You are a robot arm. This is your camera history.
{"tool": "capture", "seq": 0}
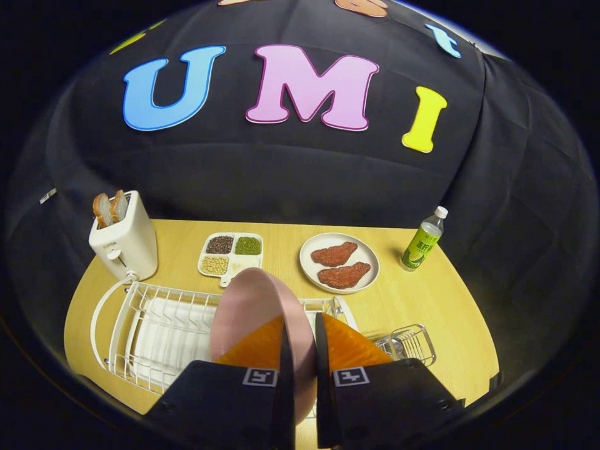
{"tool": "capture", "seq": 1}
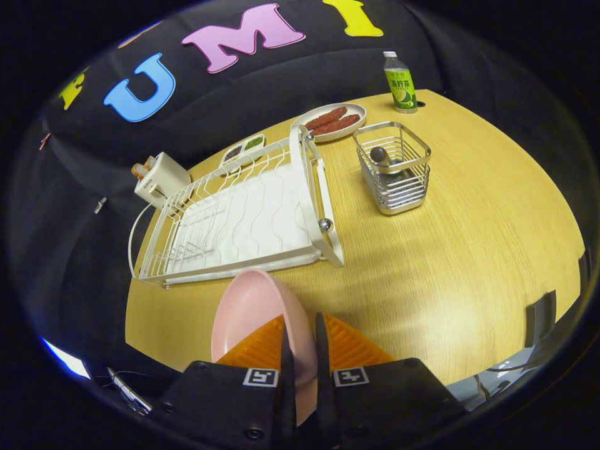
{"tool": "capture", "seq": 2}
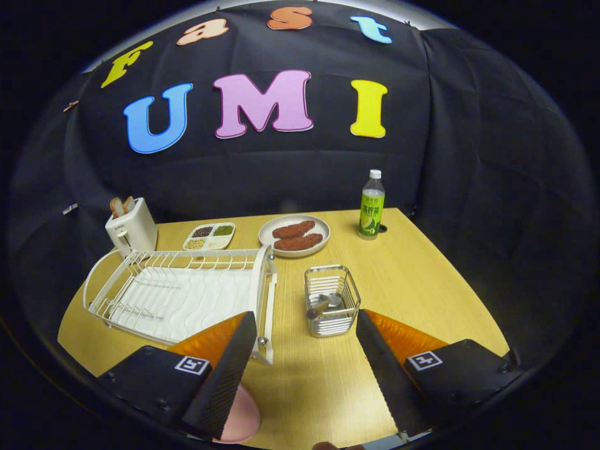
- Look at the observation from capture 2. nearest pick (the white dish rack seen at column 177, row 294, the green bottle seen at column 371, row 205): The white dish rack
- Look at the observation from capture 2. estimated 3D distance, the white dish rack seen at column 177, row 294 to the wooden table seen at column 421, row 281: 21.3 in
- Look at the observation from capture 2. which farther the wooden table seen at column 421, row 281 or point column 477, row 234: Point column 477, row 234
